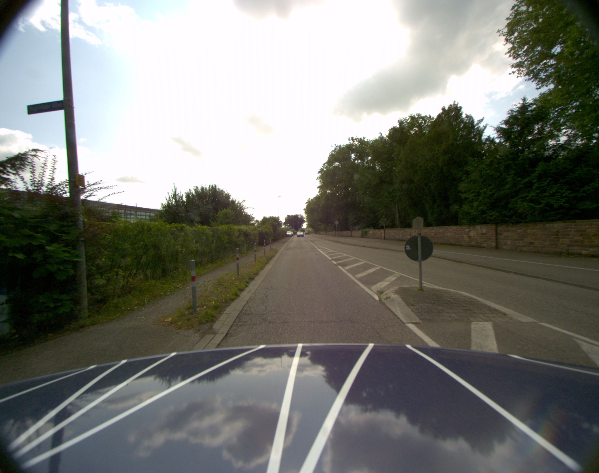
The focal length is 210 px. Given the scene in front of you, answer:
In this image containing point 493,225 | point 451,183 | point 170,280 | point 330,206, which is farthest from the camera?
point 330,206

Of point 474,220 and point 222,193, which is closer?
point 474,220

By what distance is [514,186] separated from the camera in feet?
37.9

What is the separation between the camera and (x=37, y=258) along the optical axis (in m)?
2.98

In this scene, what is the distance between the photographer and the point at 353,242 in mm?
24581

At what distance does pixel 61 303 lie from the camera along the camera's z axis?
336 centimetres

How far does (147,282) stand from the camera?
19.5ft

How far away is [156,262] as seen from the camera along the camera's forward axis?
591cm

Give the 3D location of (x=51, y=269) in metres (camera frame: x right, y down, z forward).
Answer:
(-3.53, 0.43, 2.98)

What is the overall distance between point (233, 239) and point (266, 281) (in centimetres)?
594

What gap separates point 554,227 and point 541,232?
0.61 meters

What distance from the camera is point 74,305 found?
3241 millimetres

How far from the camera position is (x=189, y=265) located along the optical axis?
25.4 feet

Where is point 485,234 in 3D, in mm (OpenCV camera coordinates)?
(12349, -289, 14074)

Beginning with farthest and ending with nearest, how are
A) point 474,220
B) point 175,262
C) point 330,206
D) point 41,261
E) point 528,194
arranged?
point 330,206
point 474,220
point 528,194
point 175,262
point 41,261

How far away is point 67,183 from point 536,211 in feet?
56.2

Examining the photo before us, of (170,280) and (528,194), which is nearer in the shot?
(170,280)

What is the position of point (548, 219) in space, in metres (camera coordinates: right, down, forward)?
(12.64, -0.98, 10.74)

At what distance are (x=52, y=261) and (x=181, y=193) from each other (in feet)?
78.4

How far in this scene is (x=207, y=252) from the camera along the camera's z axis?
9.11m

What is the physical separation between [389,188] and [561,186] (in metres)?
15.1

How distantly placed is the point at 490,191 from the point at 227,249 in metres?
17.0

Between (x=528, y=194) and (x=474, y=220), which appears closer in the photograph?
(x=528, y=194)
